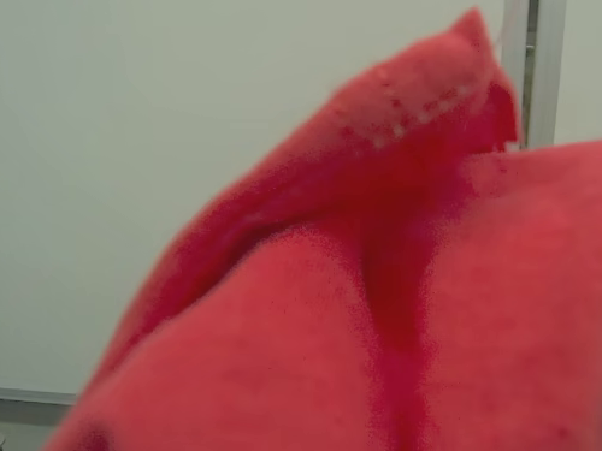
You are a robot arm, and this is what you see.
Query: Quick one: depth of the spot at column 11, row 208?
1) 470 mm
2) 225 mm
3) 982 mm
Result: 3
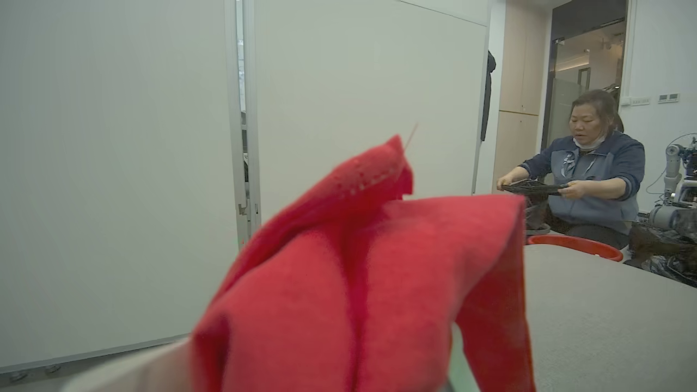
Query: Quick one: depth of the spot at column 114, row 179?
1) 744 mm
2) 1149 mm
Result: 1
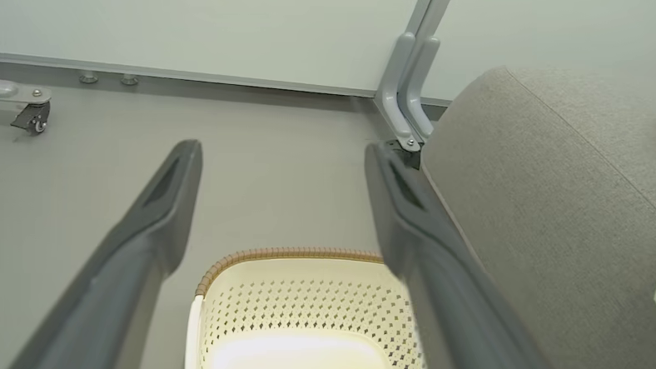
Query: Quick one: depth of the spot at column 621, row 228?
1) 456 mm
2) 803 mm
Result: 1
